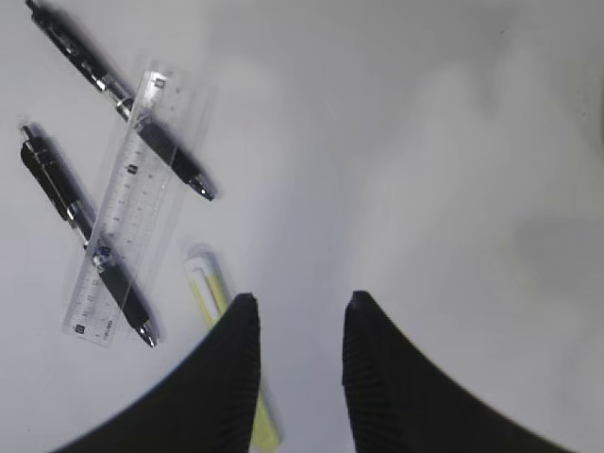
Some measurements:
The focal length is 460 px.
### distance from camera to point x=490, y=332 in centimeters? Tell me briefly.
It's 27.4 centimeters away.

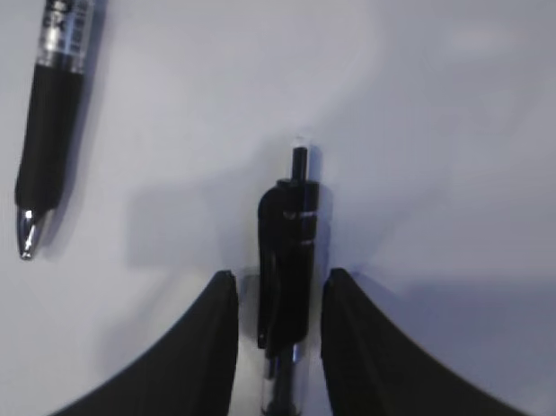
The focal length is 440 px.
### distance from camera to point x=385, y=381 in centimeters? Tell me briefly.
It's 7.0 centimeters away.

